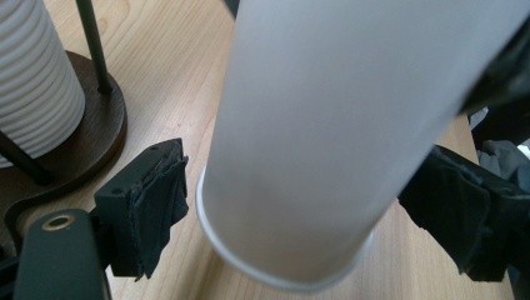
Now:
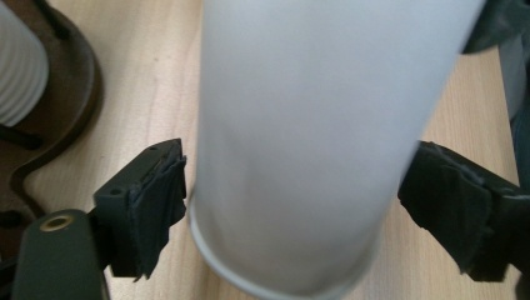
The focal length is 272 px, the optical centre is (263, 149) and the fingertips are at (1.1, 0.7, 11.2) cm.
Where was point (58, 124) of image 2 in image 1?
[75, 165]
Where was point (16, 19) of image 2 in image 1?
[73, 71]
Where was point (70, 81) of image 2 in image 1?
[98, 129]
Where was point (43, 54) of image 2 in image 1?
[83, 102]
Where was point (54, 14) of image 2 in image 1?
[104, 72]
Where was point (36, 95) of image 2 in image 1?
[66, 135]
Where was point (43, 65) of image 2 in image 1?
[80, 111]
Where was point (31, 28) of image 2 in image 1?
[80, 81]
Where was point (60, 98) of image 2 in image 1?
[84, 142]
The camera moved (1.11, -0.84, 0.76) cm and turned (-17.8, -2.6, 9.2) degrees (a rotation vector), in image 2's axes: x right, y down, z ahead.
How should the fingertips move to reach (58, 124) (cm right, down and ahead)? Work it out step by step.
Same point in image 1: (75, 165)
Lens distortion: small
Without the rotation = (75, 165) rotated by (17.8, 2.6, -9.2) degrees = (89, 109)
Disparity in x = 89 - 58 = 31 px
Pixels from centre = 89 - 263 = -174 px
Depth = (focal length * move right - pixels from centre * move ahead) / disparity = (272 * 1.11 - (-174) * 0.76) / 31 = (301.92 - (-132.24)) / 31 = 434.16 / 31 = 14.0 cm
Right of the camera = (x - centre x) * depth / focal length = (58 - 263) * 14.0 / 272 = -10.6 cm
Down from the camera = (y - centre y) * depth / focal length = (124 - 149) * 14.0 / 272 = -1.3 cm
From the fingertips = (right, down, depth) - fingertips = (-10.6, -1.3, 14.0) - (1.1, 0.7, 11.2) = (-11.7, -2.0, 2.8) cm
Between the fingers? no
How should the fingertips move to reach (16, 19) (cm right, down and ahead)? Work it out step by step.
Same point in image 1: (73, 71)
Lens distortion: small
Without the rotation = (73, 71) rotated by (17.8, 2.6, -9.2) degrees = (50, 8)
Disparity in x = 50 - 16 = 34 px
Pixels from centre = 50 - 263 = -213 px
Depth = (focal length * move right - pixels from centre * move ahead) / disparity = (272 * 1.11 - (-213) * 0.76) / 34 = (301.92 - (-161.88)) / 34 = 463.8 / 34 = 13.6 cm
Right of the camera: about -12.5 cm
Down from the camera: about -6.6 cm
From the fingertips = (right, down, depth) - fingertips = (-12.5, -6.6, 13.6) - (1.1, 0.7, 11.2) = (-13.6, -7.3, 2.4) cm
Between the fingers? no
